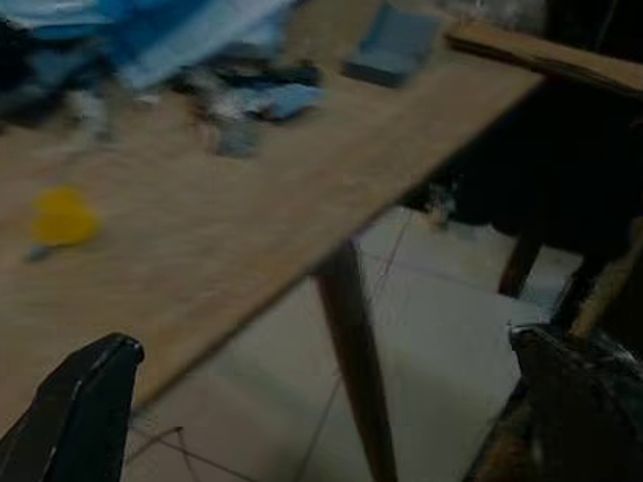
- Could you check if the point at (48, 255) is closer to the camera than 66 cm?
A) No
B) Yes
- B) Yes
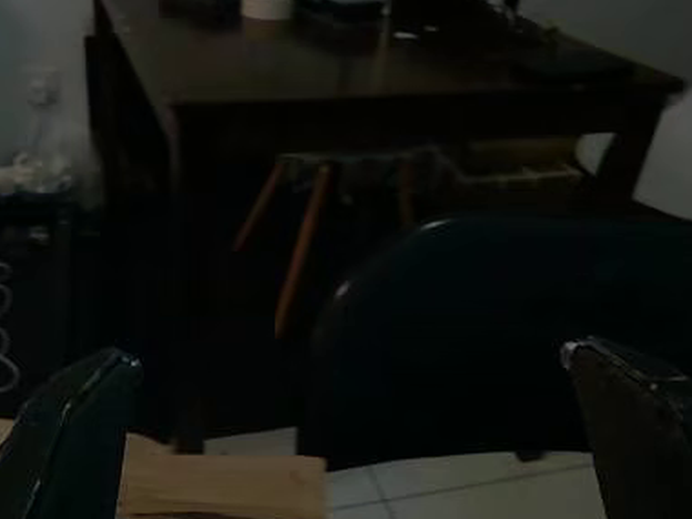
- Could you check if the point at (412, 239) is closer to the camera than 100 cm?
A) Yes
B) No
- A) Yes
